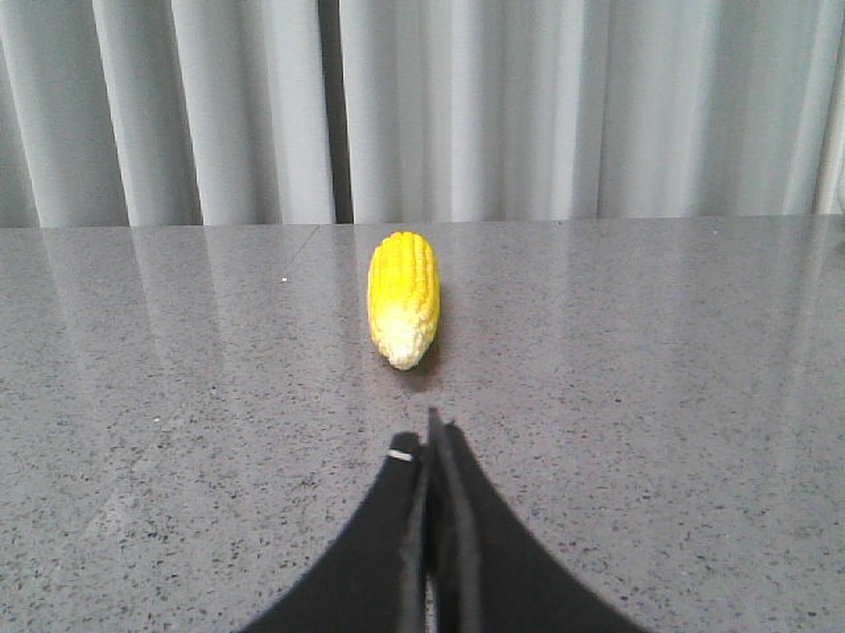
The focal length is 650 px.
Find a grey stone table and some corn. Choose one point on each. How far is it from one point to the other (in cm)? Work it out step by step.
Grey stone table: at (660, 396), depth ≈ 35.1 cm
Corn: at (405, 298), depth ≈ 38.8 cm
Offset across the image ≈ 14.7 cm
Depth offset = 38.8 - 35.1 = 3.7 cm
Distance = √(offset across the image² + depth offset²) = √(14.7² + 3.7²) = 15.2 cm
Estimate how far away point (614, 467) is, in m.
0.29
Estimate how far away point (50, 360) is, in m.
0.41
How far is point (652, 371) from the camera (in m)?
0.38
